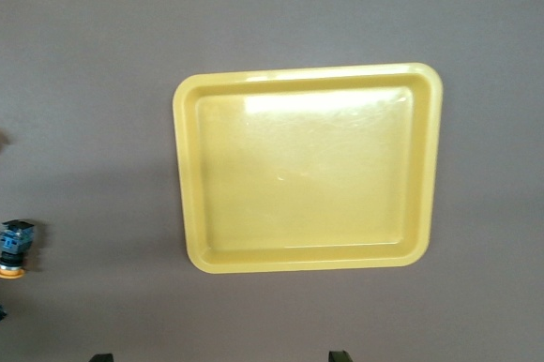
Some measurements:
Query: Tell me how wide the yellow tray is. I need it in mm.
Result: Roughly 336 millimetres.
